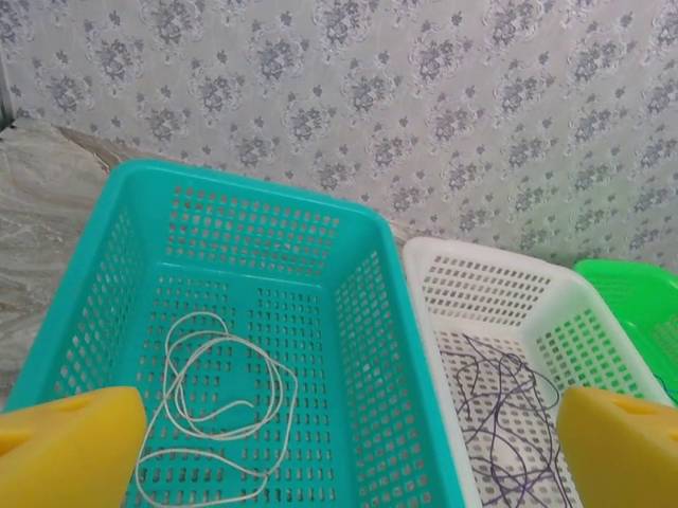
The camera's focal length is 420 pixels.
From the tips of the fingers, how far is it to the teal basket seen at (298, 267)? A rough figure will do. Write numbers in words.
Thirty-seven centimetres
